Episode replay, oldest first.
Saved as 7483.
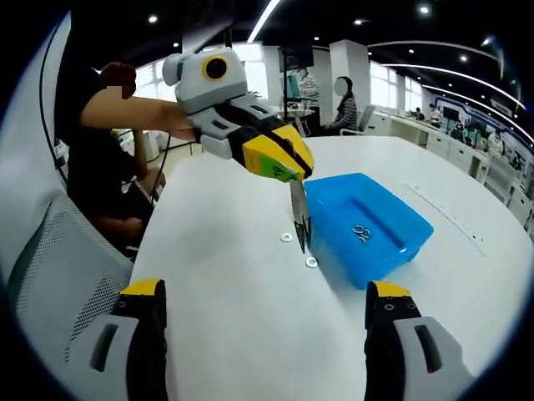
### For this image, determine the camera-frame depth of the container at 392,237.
8.2 inches.

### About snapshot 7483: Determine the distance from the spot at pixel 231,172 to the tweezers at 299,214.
12.3 inches.

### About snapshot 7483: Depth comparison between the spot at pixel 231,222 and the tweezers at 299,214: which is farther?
The spot at pixel 231,222.

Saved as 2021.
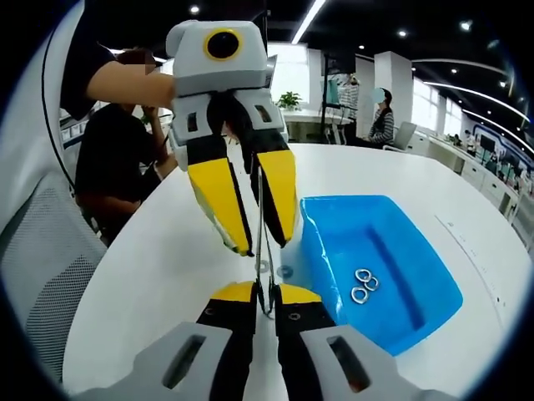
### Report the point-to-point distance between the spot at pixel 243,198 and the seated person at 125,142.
25.7 inches.

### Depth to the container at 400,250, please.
6.0 inches.

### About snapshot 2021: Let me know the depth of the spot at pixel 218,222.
2.7 inches.

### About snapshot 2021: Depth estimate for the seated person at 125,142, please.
20.6 inches.

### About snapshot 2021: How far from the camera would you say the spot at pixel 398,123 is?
108.7 inches.

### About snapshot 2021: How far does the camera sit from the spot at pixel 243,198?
11.5 inches.

